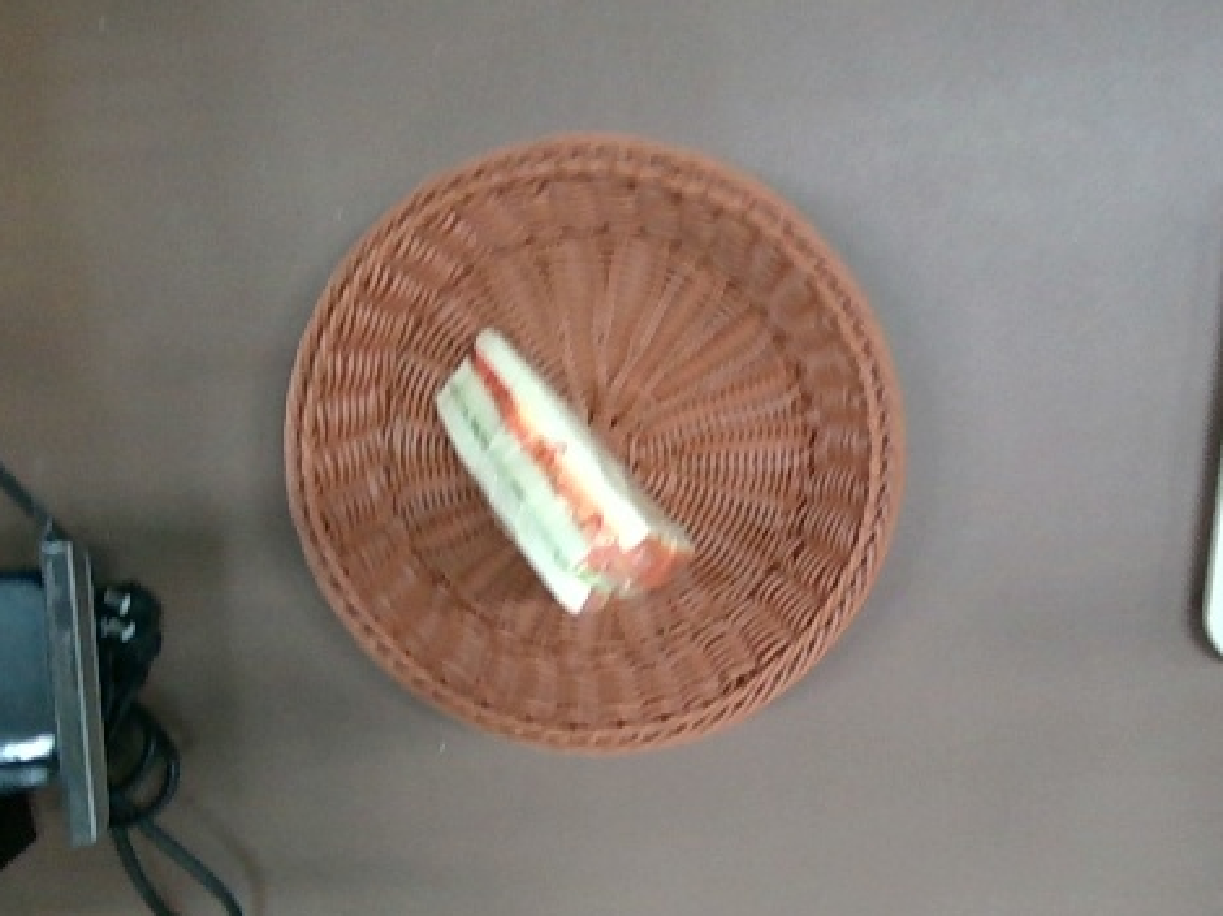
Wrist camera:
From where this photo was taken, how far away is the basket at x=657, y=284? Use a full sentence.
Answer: Along the camera's viewing axis, the basket at x=657, y=284 is 503 mm out.
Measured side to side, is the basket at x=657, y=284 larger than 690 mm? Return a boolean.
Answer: false
